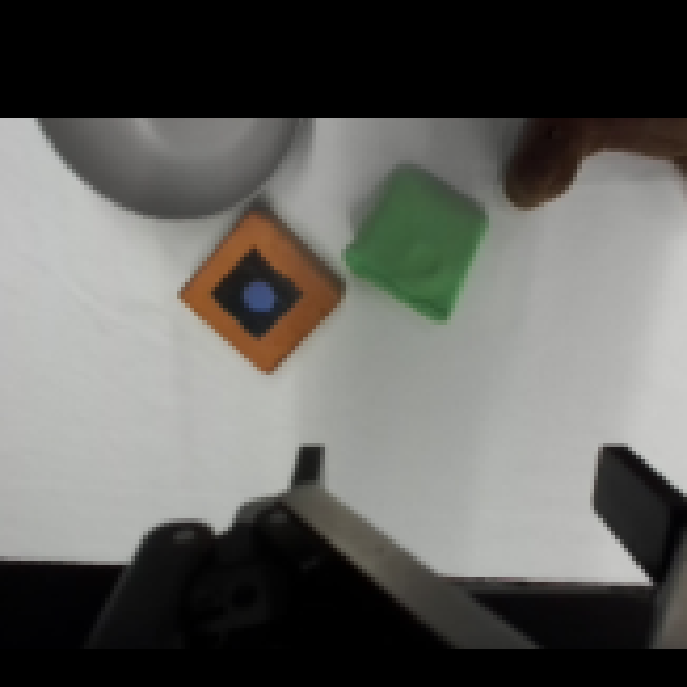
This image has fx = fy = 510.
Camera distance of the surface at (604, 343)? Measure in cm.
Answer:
Depth: 41.5 centimeters.
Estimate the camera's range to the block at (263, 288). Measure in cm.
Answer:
About 38.6 centimeters from the camera.
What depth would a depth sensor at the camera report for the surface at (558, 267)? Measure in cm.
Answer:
Depth: 40.2 centimeters.
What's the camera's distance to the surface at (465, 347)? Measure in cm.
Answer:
42.4 centimeters.
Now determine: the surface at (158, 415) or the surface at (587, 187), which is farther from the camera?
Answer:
Looks like the surface at (158, 415).
